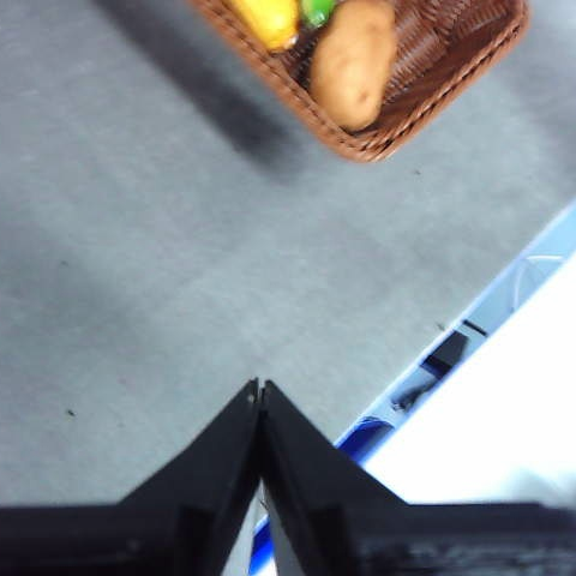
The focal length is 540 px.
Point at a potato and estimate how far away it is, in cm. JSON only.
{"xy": [353, 57], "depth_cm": 43.9}
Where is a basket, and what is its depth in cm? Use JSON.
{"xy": [451, 41], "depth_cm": 53.6}
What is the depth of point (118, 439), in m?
0.41
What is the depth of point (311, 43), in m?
0.51
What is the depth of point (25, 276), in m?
0.44
